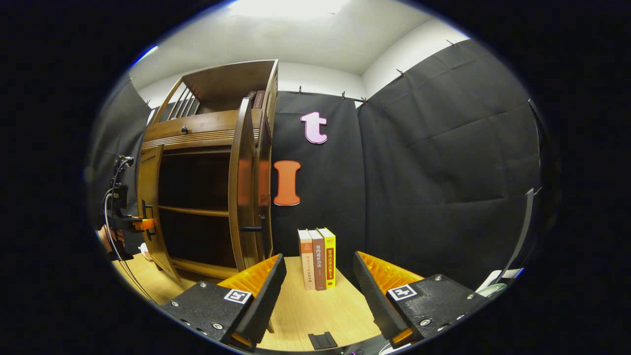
Q: How far off is the point at (326, 202) from whoever took this picture?
A: 1.035 m
Q: What depth does the camera see the point at (350, 279) at?
A: 0.940 m
Q: What's the z-distance of the point at (256, 187) from the camera?
A: 0.456 m
